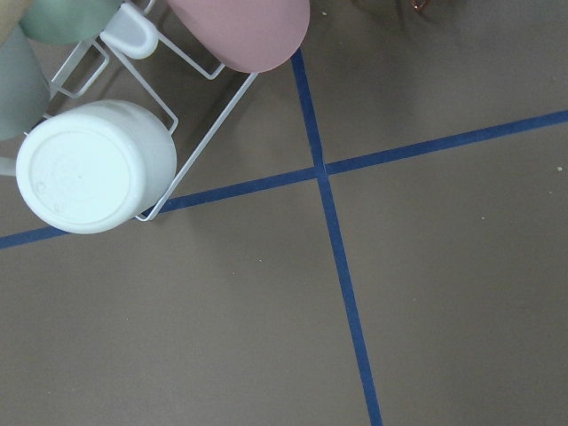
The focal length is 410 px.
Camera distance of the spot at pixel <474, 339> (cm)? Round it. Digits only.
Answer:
36
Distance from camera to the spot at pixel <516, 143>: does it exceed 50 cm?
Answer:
No
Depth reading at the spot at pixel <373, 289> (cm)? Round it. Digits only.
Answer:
35
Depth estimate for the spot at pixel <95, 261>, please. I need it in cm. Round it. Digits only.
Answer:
35
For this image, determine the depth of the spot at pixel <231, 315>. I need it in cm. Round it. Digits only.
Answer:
36
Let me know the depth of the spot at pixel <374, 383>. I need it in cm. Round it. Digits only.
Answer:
36
